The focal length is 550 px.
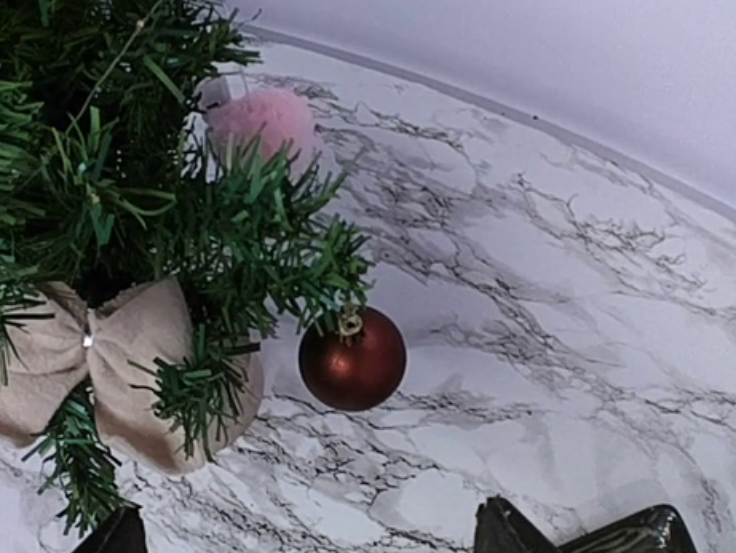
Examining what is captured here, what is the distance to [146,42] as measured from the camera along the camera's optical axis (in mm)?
157

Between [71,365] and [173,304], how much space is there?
5.4cm

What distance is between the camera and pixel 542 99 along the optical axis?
544mm

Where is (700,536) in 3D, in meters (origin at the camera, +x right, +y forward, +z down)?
(0.234, 0.307, 0.179)

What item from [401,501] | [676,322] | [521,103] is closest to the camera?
[401,501]

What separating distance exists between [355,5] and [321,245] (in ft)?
1.595

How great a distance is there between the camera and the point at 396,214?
46.5cm

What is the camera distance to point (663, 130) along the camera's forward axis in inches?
18.96

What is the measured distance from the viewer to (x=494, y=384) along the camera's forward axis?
1.240 ft

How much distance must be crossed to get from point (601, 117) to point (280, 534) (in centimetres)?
47.8

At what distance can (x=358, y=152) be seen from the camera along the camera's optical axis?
50.8 centimetres

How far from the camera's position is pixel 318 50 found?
611 millimetres

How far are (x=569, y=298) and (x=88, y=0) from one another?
384 mm

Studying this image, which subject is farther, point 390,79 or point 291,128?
point 390,79

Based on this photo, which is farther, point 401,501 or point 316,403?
point 316,403

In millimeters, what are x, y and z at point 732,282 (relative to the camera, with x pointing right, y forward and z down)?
(327, 421, 8)

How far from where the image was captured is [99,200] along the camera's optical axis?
12.3 cm

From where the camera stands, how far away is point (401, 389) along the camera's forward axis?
37.7 cm

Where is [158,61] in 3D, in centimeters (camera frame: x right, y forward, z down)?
(-7.1, 17.1, -7.5)

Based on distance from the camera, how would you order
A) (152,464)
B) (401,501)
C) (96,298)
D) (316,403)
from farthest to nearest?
(316,403), (401,501), (96,298), (152,464)

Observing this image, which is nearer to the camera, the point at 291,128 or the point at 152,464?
the point at 152,464

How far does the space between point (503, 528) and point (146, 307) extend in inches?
5.92

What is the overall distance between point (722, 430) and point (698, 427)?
0.074 ft
